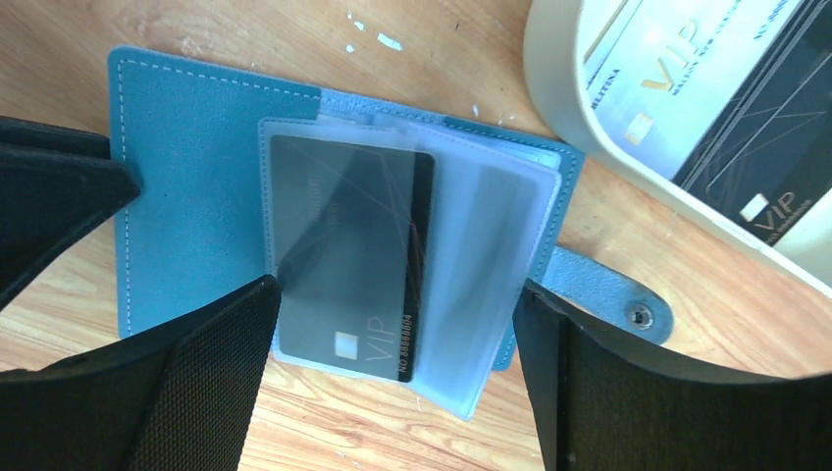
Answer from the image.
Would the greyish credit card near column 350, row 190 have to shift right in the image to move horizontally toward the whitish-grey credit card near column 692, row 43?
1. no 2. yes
2
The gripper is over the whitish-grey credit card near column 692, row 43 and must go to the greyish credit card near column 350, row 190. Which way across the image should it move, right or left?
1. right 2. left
2
